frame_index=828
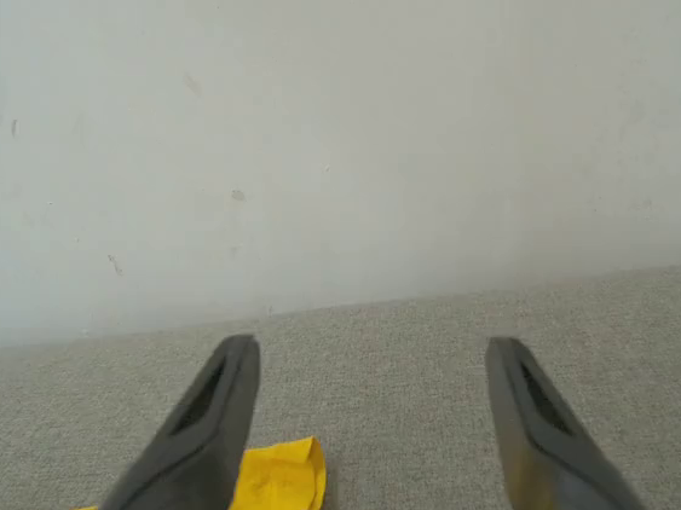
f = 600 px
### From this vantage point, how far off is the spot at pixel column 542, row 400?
around 9.0 cm

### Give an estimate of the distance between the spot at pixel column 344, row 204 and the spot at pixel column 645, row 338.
around 24.0 cm

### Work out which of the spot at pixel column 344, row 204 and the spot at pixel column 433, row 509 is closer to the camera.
the spot at pixel column 433, row 509

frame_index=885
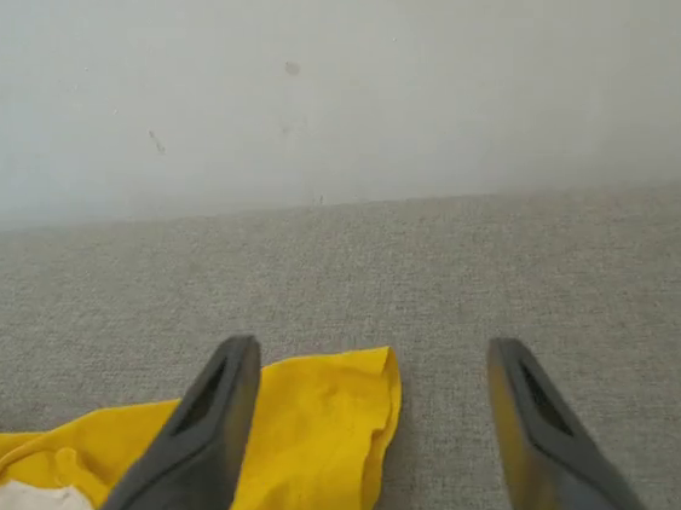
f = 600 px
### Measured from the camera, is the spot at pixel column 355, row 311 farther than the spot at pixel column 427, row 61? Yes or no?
no

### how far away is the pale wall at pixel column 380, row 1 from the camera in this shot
around 37.9 cm

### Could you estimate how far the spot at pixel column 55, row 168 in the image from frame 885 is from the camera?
around 51.5 cm

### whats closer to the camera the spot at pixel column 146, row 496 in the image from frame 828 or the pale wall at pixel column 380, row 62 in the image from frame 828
the spot at pixel column 146, row 496 in the image from frame 828

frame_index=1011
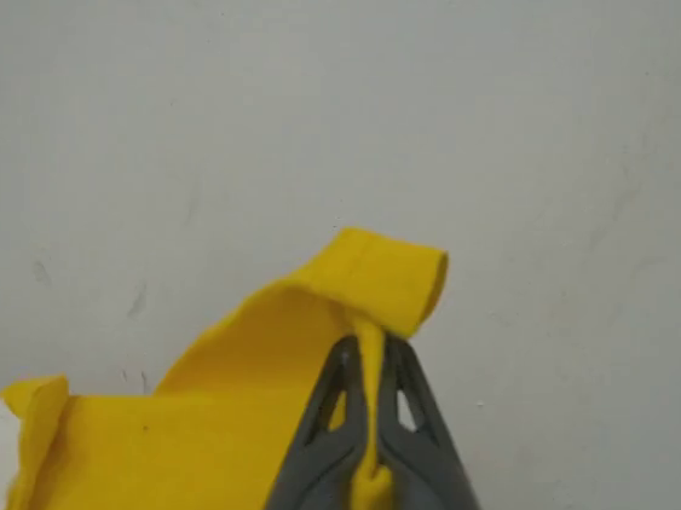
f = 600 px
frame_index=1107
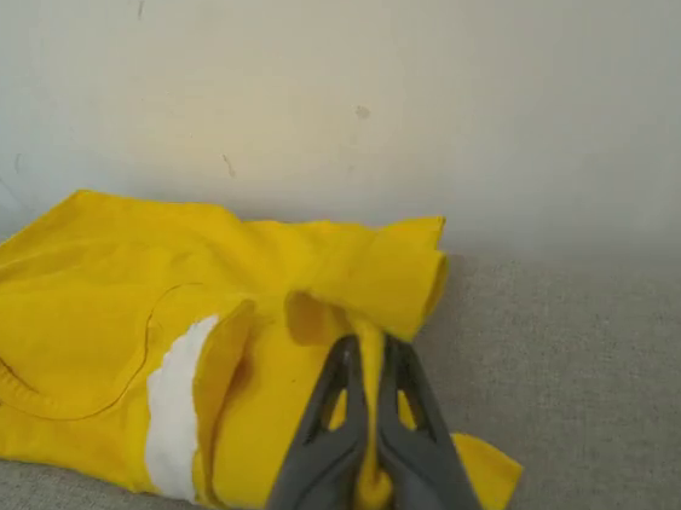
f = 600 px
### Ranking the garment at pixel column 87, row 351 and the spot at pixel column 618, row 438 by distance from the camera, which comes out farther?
the garment at pixel column 87, row 351

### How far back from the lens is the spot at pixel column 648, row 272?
around 31.8 cm

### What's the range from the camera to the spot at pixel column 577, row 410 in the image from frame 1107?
around 24.7 cm

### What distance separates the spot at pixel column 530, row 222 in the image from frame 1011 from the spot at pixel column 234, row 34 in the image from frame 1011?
around 18.3 cm

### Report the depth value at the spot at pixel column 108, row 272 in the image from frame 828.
around 51.8 cm

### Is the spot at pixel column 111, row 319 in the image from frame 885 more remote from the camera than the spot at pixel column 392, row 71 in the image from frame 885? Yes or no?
no

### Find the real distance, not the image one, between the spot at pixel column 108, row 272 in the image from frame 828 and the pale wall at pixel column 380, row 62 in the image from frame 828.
around 28.9 cm

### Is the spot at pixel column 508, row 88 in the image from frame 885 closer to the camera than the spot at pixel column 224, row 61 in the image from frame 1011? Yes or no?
no

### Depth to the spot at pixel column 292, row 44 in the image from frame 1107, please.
around 40.6 cm

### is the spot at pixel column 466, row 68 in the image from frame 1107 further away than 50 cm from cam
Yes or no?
no

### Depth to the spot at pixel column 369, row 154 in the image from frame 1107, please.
around 44.3 cm

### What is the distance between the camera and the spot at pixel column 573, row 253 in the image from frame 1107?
around 44.0 cm

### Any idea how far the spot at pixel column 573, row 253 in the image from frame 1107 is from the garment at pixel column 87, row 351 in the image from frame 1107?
around 33.5 cm

